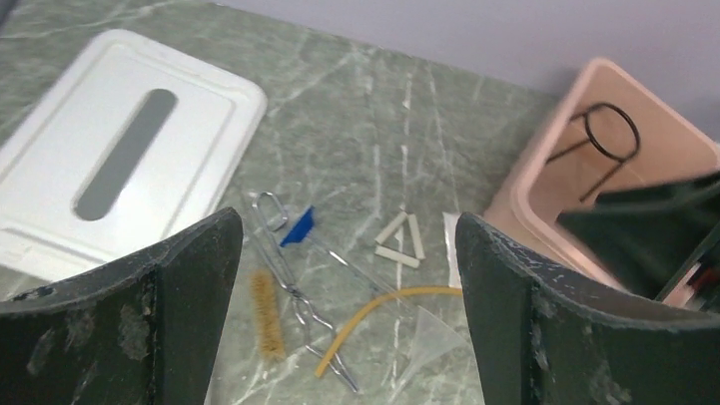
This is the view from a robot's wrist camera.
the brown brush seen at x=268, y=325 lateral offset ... 3.6 inches left
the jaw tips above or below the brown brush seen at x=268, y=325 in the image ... above
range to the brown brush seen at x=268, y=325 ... 16.8 inches
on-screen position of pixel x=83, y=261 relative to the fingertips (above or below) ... below
